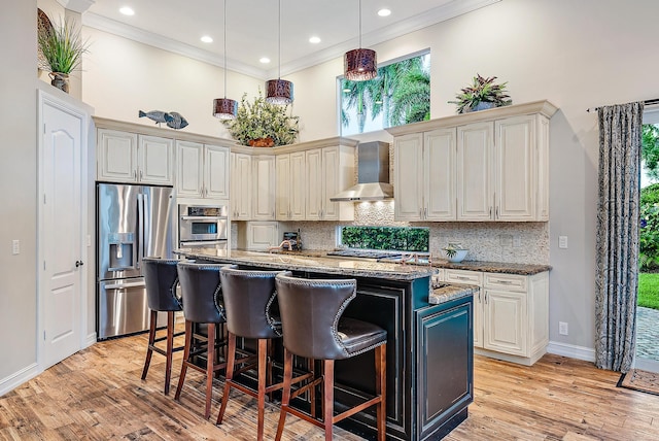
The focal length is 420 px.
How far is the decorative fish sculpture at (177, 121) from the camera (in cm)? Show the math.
Endpoints: (166, 123), (188, 123)
True size ~ 31.0 cm
Size in the image = 188 - 166 = 22 px
Depth = focal length * true size / size in the image = 420 * 31.0 / 22 = 591.8 cm
